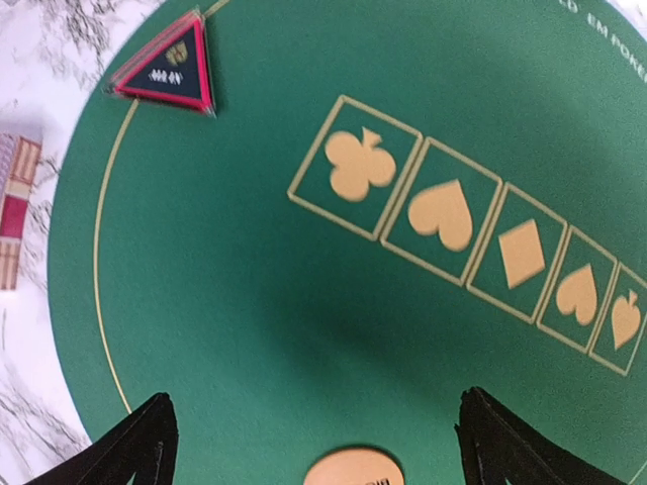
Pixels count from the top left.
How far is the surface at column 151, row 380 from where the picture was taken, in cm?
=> I'd estimate 14.6 centimeters.
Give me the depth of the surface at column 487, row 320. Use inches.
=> The depth is 5.8 inches.
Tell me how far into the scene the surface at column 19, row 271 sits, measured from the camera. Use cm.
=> Maybe 15.4 centimeters.
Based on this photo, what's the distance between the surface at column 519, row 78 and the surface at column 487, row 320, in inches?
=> Around 5.2 inches.
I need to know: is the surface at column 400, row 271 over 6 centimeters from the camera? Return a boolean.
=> True
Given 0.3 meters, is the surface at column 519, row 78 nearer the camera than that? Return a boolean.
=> True
